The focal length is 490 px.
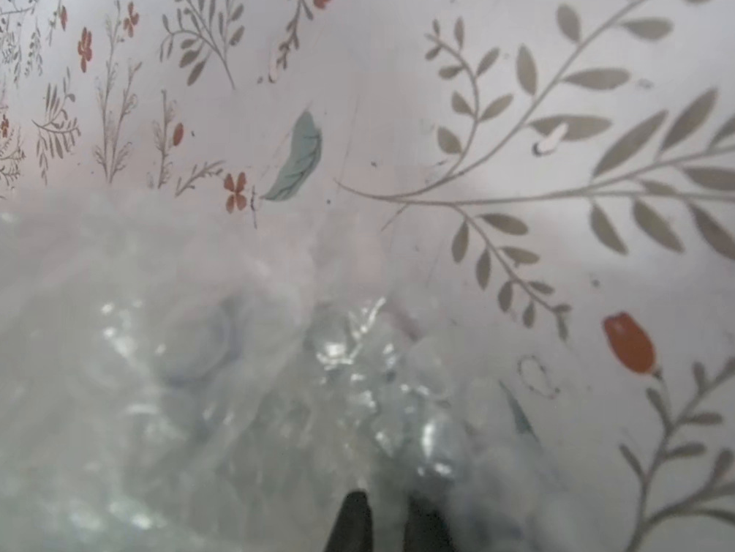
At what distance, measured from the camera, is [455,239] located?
99 mm

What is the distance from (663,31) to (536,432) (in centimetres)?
6.7

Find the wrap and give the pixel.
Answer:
(116, 424)

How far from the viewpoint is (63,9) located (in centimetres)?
23.4

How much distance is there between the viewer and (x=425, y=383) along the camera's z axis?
0.102 m

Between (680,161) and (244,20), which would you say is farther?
(244,20)

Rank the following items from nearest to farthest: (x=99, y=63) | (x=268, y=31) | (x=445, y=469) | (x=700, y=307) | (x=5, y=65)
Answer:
(x=700, y=307)
(x=445, y=469)
(x=268, y=31)
(x=99, y=63)
(x=5, y=65)

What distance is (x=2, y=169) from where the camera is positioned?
312mm

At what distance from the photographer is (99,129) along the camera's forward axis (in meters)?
0.213

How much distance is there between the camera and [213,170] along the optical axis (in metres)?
0.156

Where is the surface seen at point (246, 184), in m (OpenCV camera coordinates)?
(-0.035, -0.026, 0.145)

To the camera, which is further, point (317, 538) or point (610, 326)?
point (317, 538)

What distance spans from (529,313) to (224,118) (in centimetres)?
10.9

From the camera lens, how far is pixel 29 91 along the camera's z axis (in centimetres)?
27.1

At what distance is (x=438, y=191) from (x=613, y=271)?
0.037 m

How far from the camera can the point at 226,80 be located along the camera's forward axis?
14.9cm

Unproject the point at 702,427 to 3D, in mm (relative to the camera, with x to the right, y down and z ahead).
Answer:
(51, 21, 73)

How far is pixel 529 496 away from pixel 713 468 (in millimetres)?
31
